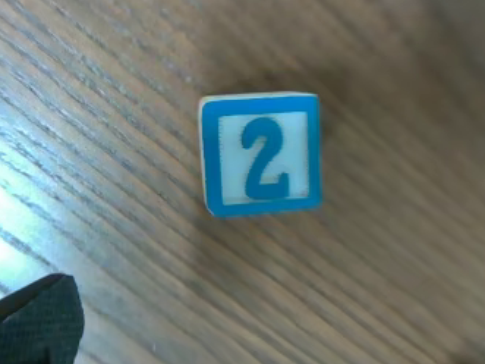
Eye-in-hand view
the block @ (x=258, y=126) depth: 12 cm.
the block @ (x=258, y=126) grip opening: 3 cm.
